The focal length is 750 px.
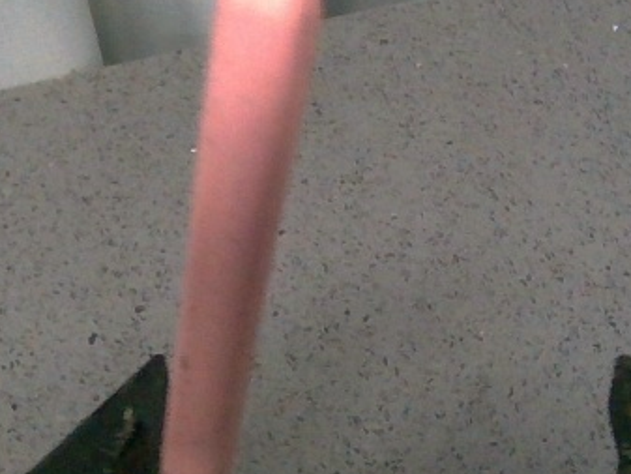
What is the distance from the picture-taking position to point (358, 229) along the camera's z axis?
0.980ft

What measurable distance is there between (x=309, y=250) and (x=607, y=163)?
0.448ft

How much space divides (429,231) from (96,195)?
0.446 ft

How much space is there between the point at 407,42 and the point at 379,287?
0.449 ft

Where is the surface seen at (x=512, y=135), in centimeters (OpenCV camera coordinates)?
(8.7, -4.5, 32.8)

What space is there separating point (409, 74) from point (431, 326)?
130mm

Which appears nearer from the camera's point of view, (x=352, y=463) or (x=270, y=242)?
(x=270, y=242)

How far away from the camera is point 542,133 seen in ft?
1.081

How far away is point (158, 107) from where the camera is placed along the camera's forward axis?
330mm

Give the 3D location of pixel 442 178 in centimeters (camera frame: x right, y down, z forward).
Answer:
(5.4, -2.5, 31.4)

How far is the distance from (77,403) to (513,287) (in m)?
0.165

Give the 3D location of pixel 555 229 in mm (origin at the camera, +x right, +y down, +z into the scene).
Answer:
(97, -3, 301)

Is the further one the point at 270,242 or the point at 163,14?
the point at 163,14

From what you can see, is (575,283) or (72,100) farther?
(72,100)

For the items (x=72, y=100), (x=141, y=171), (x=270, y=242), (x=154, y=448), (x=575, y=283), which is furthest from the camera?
(x=72, y=100)

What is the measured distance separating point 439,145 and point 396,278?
7.0cm

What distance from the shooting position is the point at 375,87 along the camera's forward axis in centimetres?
34.1

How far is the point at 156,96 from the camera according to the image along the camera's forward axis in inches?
13.15

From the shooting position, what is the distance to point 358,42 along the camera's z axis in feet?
1.173

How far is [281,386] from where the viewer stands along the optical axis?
0.861ft

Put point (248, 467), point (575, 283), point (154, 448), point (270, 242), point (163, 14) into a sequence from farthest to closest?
point (163, 14) > point (575, 283) > point (248, 467) > point (154, 448) > point (270, 242)

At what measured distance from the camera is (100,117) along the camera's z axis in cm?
32.6

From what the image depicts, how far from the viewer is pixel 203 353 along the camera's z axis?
5.9cm
